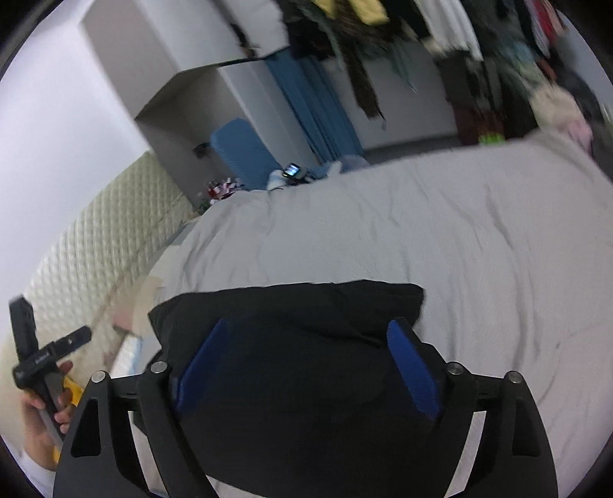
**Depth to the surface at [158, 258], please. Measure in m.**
about 0.878 m

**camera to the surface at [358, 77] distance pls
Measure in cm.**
about 97.8 cm

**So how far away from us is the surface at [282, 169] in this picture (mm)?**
about 1381 mm

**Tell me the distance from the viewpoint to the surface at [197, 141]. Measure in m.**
about 1.374 m

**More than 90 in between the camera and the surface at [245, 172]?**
no

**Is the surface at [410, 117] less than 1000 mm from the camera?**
no

